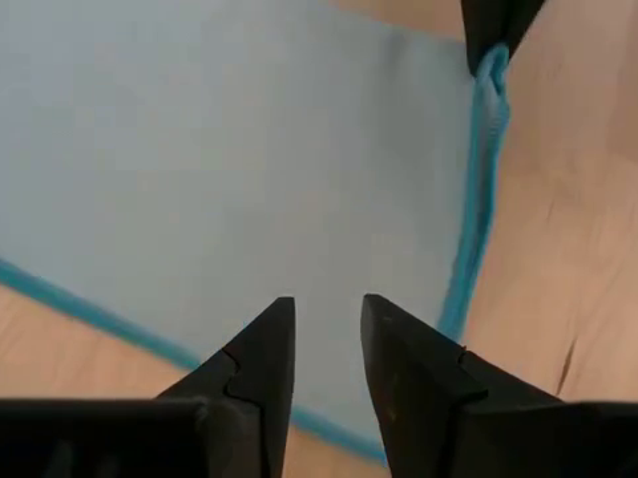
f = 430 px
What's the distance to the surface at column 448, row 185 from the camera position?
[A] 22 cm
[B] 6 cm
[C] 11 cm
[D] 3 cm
[A] 22 cm

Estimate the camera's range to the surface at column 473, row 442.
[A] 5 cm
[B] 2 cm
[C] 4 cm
[A] 5 cm

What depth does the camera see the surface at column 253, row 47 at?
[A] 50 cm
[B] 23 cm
[B] 23 cm

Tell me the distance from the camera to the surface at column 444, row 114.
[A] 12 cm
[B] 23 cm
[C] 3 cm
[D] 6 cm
[B] 23 cm

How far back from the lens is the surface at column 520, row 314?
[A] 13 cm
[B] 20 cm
[B] 20 cm

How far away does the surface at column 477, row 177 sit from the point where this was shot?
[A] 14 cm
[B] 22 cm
[B] 22 cm

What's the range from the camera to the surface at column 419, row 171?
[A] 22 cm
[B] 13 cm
[A] 22 cm

